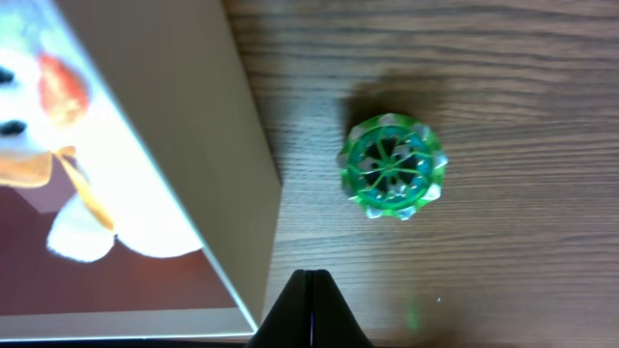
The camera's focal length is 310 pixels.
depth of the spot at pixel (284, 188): 8.1 in.
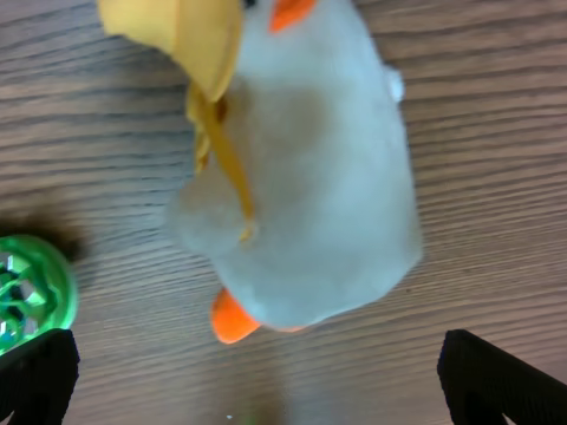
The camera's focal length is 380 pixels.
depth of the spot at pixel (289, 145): 4.0 in.
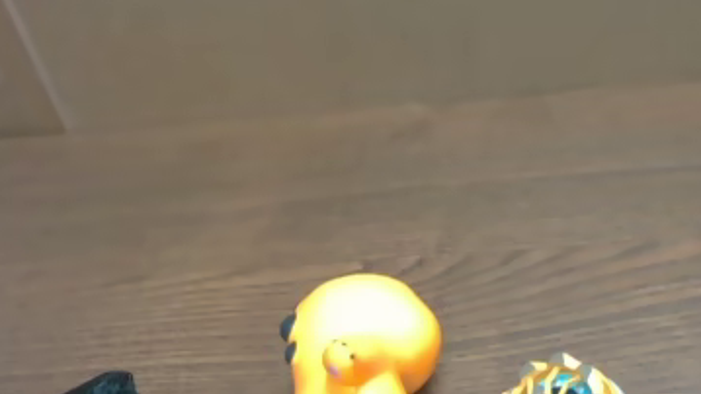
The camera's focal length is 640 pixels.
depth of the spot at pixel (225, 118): 25.8 in.
